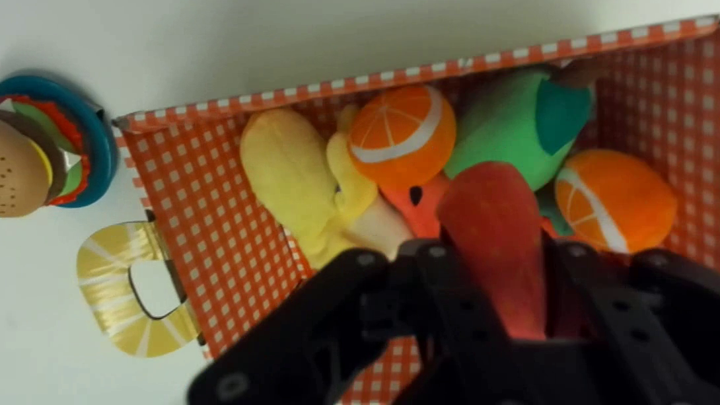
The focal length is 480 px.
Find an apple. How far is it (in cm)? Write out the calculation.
Position in the image: (495, 222)
Edge pixels: (463, 173), (547, 305)
Size in pixels = sqrt((547 - 463)^2 + (305 - 173)^2) = 156 px
Real size: about 4.9 cm
Distance = focal length * real size / size in pixels = 480 * 4.9 / 156 = 15.1 cm
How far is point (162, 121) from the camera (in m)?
0.218
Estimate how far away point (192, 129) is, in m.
0.261
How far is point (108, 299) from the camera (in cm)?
24.1
